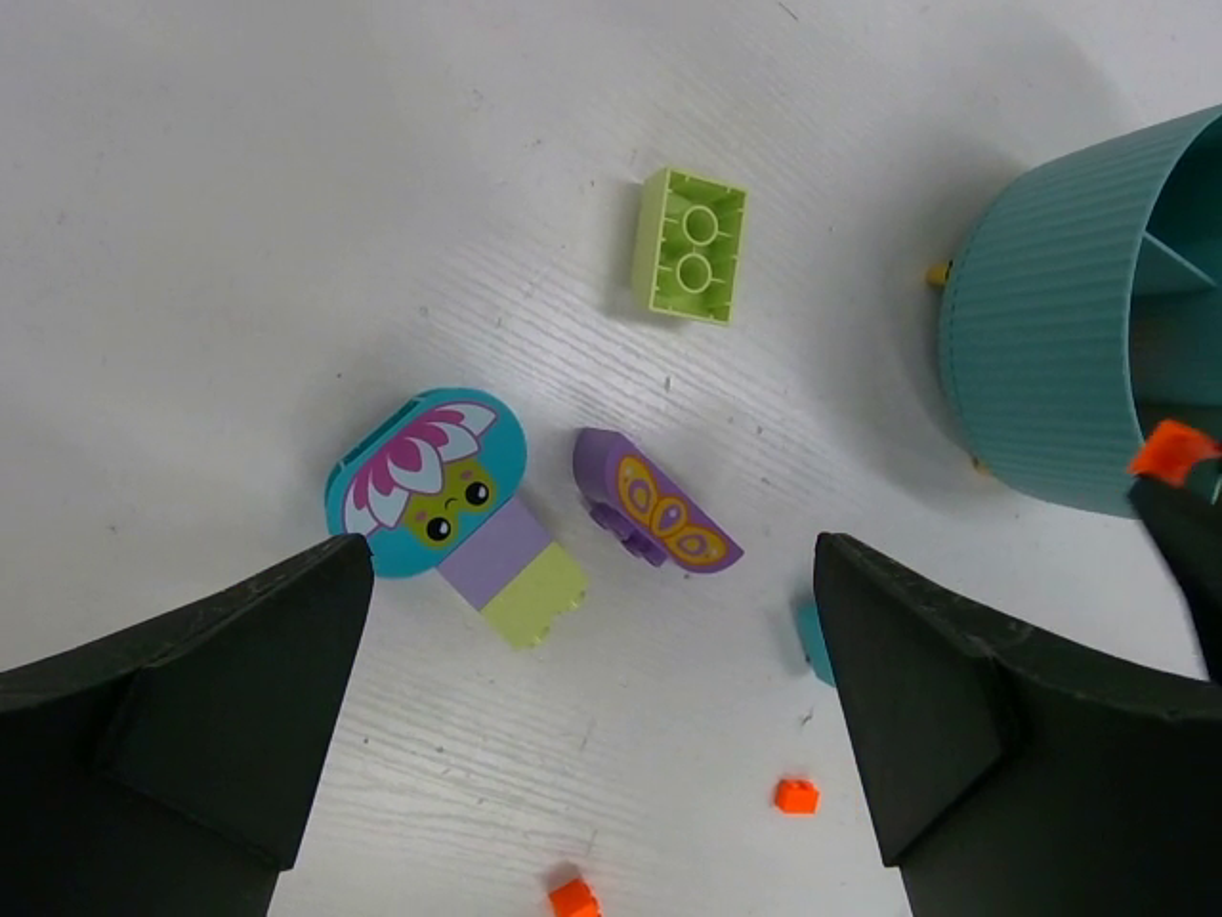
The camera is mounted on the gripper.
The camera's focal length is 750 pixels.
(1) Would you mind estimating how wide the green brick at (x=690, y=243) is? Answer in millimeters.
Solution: Just about 35mm.
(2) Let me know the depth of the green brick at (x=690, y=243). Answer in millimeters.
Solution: It's roughly 251mm from the lens.
